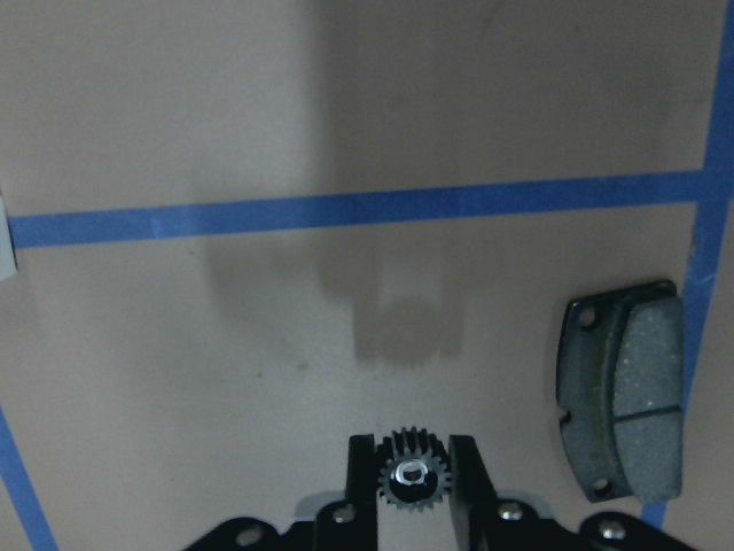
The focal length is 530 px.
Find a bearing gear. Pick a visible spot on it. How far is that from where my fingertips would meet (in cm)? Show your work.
Where the fingertips would meet: at (411, 468), depth ≈ 16.0 cm
Bearing gear: at (414, 479), depth ≈ 13.7 cm
Forward = object depth − fingertip depth = 13.7 − 16.0 = -2.3 cm
Right of the fingertips ≈ -0.1 cm
Down from the fingertips ≈ -0.5 cm
Straight-line distance = √(forward² + right² + down²) = √((-2.3)² + (-0.1)² + (-0.5)²) = 2.4 cm
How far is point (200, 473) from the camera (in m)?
0.198
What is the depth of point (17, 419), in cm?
18.6
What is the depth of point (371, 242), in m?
0.166
